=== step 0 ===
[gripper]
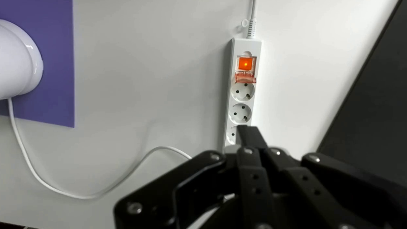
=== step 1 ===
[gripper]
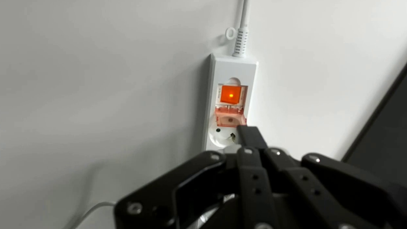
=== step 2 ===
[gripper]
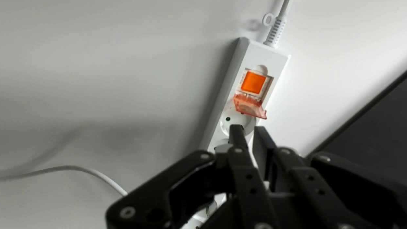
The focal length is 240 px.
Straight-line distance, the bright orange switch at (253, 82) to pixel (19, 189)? 34.1 centimetres
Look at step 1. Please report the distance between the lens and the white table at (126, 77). 28.7 centimetres
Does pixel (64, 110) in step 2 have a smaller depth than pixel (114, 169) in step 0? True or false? True
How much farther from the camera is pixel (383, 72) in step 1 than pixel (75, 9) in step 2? 5.3 centimetres
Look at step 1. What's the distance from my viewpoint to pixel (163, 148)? 32.8 centimetres
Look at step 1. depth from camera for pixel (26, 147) 31.8 centimetres
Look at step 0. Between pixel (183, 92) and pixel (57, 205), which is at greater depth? Pixel (57, 205)
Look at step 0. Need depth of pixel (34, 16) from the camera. 41.6 centimetres
